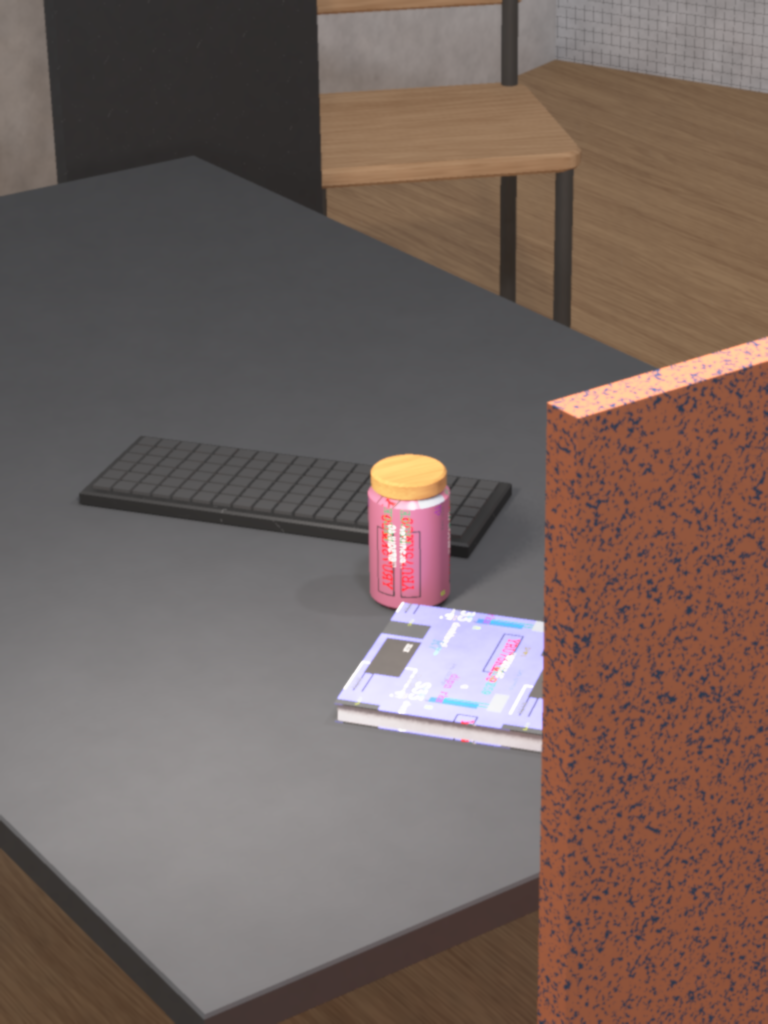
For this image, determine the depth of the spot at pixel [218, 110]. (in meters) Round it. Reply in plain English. Somewhere near 3.3 m.
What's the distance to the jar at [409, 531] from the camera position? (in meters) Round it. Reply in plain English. The jar at [409, 531] sits about 1.9 m away.
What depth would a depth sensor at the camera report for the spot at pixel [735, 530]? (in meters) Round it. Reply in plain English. It's roughly 1.0 m from the lens.
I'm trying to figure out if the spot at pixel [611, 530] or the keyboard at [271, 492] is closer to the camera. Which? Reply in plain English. The spot at pixel [611, 530] is closer.
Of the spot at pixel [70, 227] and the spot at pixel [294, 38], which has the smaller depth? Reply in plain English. The spot at pixel [70, 227] is in front.
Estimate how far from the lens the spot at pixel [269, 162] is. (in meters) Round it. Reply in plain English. About 3.4 m from the camera.
